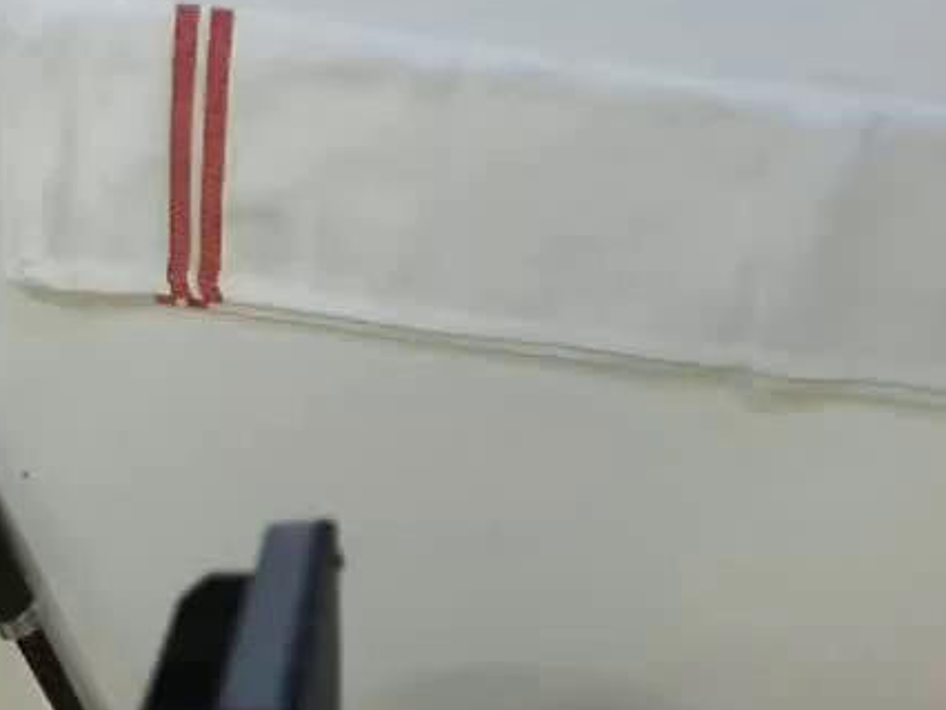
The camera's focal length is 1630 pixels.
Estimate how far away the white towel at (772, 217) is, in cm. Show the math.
Actual size ~ 13.2 cm
Endpoints: (753, 373), (789, 87)
Size in pixels = sqrt((789 - 753)**2 + (373 - 87)**2) = 288 px
Depth = focal length * actual size / size in pixels = 1630 * 13.2 / 288 = 74.7 cm
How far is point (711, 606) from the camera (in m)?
0.809
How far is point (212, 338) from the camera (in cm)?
75.4
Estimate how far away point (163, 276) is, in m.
0.738
